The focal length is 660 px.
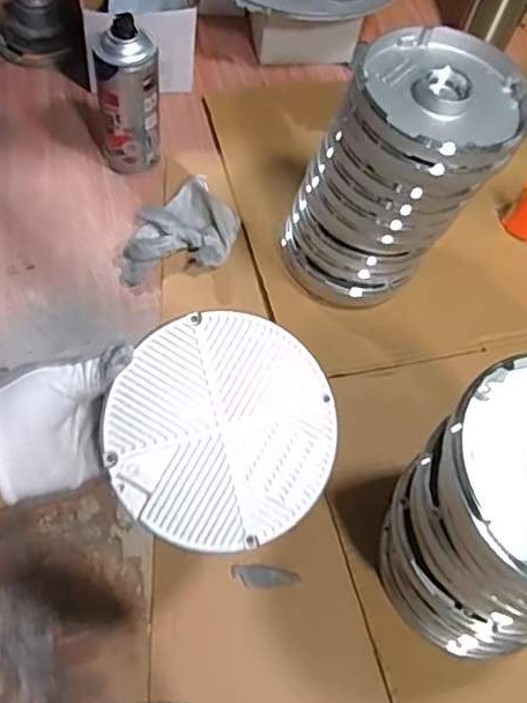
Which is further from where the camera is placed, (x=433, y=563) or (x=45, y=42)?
(x=45, y=42)

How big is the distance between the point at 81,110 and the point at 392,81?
15.82 inches

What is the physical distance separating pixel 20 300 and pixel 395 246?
1.190 feet

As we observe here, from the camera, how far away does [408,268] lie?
630mm

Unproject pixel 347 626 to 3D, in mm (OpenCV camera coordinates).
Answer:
(64, 213, 541)

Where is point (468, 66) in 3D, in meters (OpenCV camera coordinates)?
(0.164, -0.232, 0.521)

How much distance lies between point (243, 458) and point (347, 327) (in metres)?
0.290

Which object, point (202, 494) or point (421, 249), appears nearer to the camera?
point (202, 494)

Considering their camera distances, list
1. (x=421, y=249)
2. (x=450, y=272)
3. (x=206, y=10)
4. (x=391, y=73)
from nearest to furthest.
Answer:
(x=391, y=73) < (x=421, y=249) < (x=450, y=272) < (x=206, y=10)

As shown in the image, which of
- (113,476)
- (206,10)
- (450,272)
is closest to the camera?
(113,476)

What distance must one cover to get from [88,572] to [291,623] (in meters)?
0.166

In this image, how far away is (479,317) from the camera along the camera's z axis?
2.202 feet

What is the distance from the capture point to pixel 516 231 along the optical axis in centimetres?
71.6

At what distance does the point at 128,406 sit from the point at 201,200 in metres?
0.353

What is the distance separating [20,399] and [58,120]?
47.6 cm

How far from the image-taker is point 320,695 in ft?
1.696

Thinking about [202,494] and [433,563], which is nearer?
[202,494]

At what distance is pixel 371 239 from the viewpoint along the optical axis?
58.6 cm

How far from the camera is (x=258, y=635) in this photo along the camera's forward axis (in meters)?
0.531

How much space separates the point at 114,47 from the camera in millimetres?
582

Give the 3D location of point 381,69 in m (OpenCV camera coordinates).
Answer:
(0.093, -0.226, 0.511)

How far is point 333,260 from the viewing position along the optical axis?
0.627m

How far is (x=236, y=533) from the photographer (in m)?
0.390
